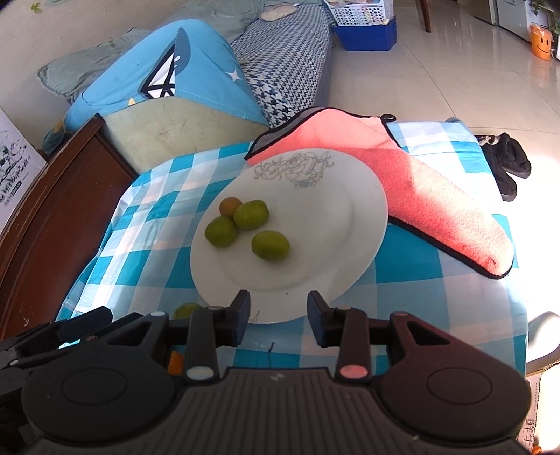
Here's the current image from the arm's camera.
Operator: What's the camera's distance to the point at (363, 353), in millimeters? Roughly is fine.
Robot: 64 mm
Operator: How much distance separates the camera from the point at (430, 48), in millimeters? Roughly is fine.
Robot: 1091 mm
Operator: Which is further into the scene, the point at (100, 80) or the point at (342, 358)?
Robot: the point at (100, 80)
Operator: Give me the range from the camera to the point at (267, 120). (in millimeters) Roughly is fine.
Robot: 422 mm
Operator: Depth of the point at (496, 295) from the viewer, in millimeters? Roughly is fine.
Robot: 144 mm
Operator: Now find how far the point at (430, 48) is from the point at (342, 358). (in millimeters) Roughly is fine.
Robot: 1836 mm
